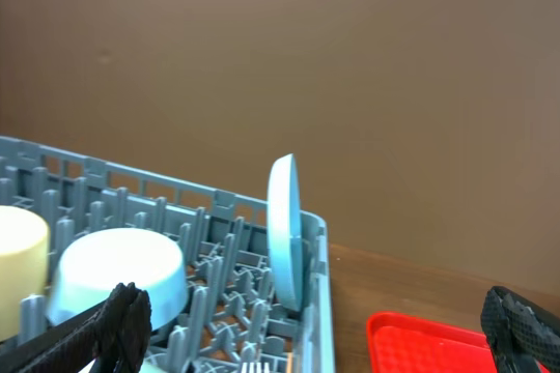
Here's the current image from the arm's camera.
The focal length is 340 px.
How far left or right should I steer the arm to line up with the yellow cup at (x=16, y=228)?
=> 22.3 centimeters left
Estimate how much forward motion is left before the fingertips draw level with the yellow cup.
=> 13.8 centimeters
